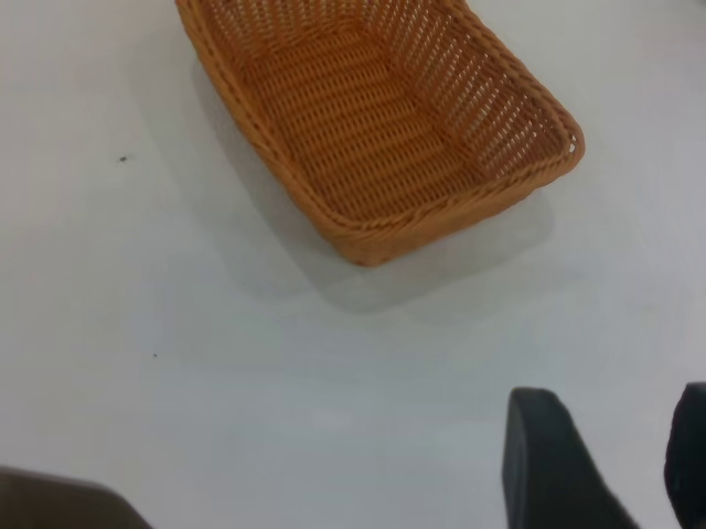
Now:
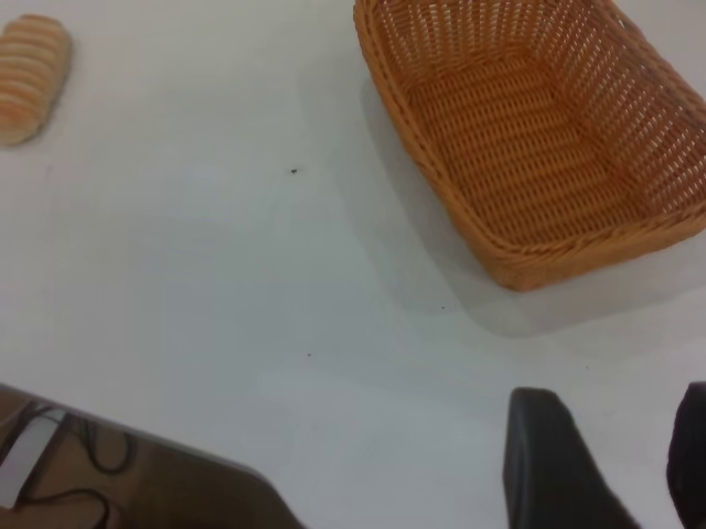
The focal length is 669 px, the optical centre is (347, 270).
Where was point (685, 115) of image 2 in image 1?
[509, 82]
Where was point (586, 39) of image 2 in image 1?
[414, 10]
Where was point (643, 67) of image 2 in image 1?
[469, 37]
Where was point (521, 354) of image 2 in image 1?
[375, 329]
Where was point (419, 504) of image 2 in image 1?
[283, 494]
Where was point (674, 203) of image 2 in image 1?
[505, 168]
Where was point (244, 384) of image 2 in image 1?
[85, 394]
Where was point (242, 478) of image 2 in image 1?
[90, 497]
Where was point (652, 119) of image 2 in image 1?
[480, 88]
